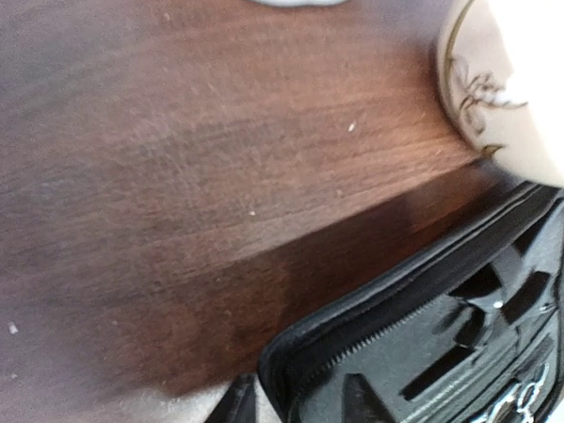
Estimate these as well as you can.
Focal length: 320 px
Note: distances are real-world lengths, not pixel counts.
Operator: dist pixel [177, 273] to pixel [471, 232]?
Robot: ~0.118 m.
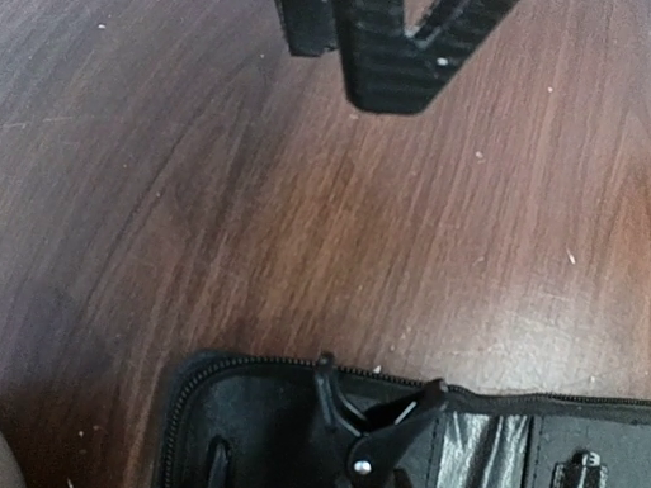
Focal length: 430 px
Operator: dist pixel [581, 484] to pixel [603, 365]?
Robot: ~0.048 m.
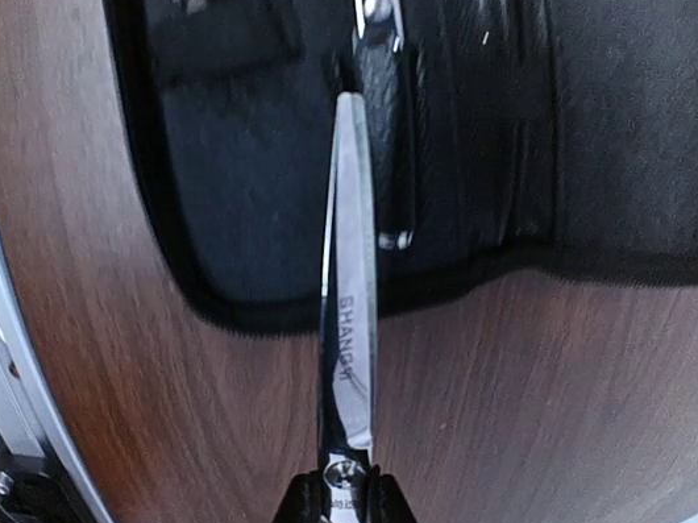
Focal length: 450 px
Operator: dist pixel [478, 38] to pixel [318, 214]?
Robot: ~0.070 m.
